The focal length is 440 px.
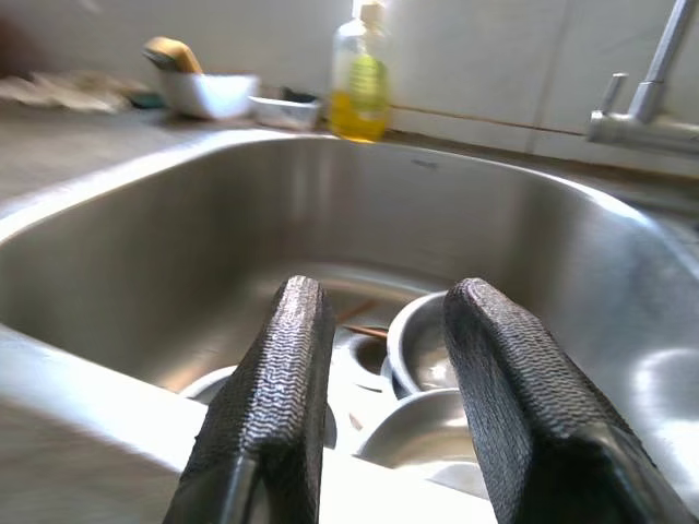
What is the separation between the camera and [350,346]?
508 millimetres

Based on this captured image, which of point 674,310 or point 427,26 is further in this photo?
point 427,26

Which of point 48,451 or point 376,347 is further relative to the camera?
point 376,347

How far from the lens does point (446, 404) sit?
374mm

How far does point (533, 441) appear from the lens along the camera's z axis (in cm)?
6.0

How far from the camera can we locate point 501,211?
1.698ft

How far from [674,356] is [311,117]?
0.443 meters

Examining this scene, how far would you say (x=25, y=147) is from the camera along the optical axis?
41.0cm

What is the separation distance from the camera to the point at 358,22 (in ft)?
1.659

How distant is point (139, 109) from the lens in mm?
598

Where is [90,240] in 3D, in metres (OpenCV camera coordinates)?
(-0.190, -0.010, 0.325)

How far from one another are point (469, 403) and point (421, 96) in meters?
0.535

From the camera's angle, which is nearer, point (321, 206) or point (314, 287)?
point (314, 287)

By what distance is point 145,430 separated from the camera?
5.69 inches

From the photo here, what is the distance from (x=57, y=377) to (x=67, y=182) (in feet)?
0.766

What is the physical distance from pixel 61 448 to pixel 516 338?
0.141 m

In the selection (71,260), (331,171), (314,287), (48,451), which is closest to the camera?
(314,287)

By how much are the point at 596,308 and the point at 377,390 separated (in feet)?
0.741

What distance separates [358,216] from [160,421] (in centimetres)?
45.5

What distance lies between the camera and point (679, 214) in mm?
412

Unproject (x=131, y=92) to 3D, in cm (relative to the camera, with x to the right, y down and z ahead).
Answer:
(-31.8, -23.8, 64.6)

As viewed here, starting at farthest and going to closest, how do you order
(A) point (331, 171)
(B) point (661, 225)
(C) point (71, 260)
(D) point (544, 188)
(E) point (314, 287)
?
(A) point (331, 171), (D) point (544, 188), (B) point (661, 225), (C) point (71, 260), (E) point (314, 287)

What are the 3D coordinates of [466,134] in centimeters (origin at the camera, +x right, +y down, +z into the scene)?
(15.0, -15.4, 56.7)
